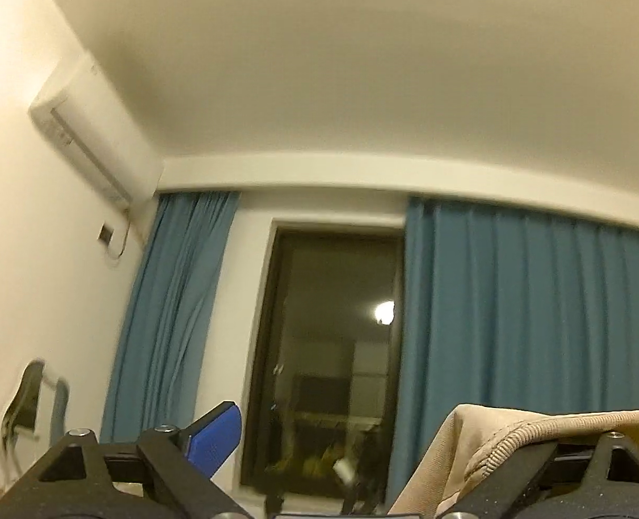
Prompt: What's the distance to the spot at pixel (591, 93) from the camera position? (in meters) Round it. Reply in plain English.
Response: That's 1.3 m.

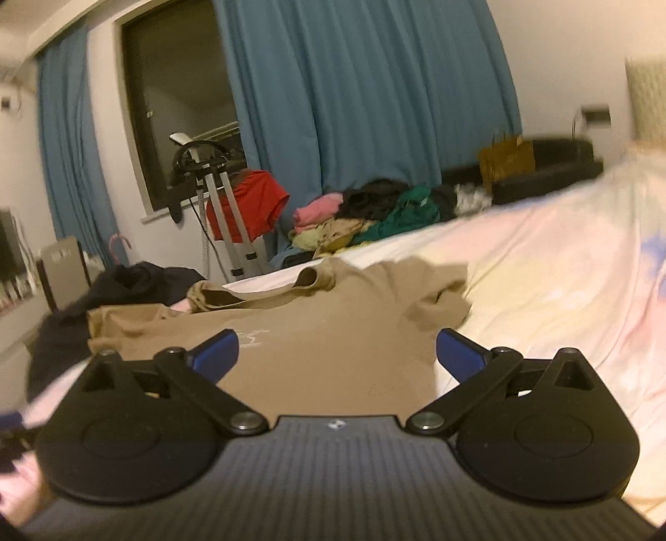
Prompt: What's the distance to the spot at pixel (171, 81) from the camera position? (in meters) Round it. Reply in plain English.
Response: That's 1.5 m.

